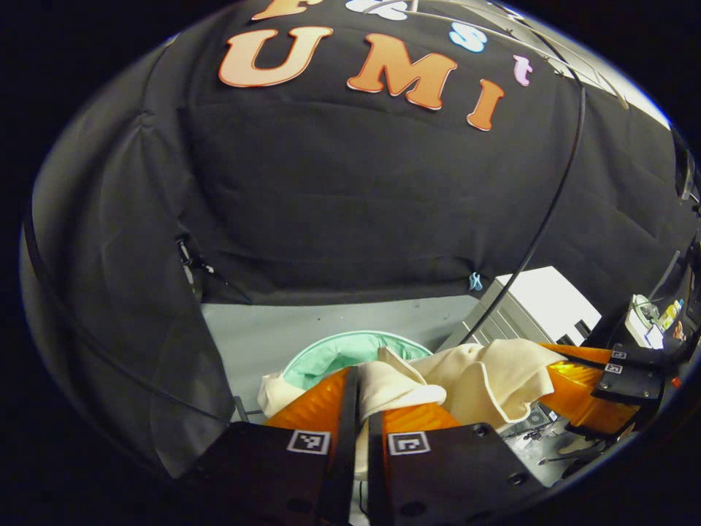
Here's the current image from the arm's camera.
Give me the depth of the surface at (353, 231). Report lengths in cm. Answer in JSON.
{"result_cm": 91}
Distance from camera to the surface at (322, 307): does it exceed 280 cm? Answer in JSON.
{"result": false}
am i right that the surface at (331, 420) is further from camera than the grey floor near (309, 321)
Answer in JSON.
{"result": false}
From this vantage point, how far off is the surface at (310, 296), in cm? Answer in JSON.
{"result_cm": 112}
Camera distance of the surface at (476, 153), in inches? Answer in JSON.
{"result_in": 29}
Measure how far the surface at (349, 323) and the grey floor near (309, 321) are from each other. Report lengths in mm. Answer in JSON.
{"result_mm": 193}
